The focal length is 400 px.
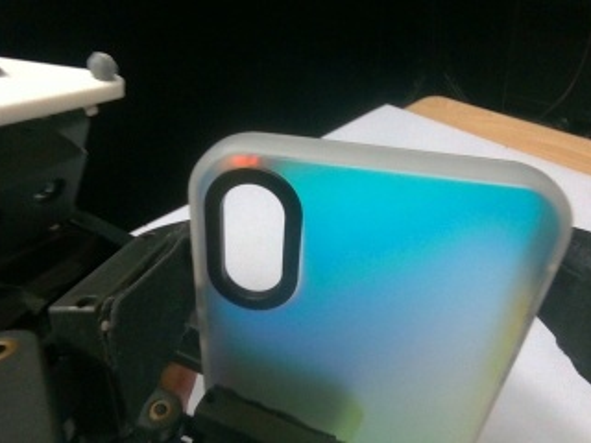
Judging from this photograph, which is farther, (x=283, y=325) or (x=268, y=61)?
(x=268, y=61)

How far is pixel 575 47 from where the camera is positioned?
3.951 feet

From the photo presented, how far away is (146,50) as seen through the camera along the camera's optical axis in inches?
34.92

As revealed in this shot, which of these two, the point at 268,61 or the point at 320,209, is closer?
the point at 320,209

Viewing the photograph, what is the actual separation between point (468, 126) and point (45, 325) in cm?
53.4

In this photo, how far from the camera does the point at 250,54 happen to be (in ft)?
3.48

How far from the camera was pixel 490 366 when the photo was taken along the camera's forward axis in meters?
0.08

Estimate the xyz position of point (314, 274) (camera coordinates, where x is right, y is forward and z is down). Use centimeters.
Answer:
(0.4, 7.7, 1.0)

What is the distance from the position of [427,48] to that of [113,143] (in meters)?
1.11

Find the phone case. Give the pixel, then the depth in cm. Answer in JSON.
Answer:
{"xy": [375, 305], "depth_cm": 7.8}

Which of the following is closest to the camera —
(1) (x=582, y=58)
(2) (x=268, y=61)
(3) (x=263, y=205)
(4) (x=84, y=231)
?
(4) (x=84, y=231)

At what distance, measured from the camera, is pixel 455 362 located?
82 millimetres

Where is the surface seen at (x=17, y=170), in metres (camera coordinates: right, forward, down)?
(-0.078, 0.118, -0.014)

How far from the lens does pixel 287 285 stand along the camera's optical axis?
0.261 ft

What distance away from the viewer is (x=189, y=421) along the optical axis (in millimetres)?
85

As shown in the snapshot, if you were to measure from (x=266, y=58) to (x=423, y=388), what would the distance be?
112.9 cm

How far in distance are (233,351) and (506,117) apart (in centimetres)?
56.2

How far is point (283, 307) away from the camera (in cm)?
8.2
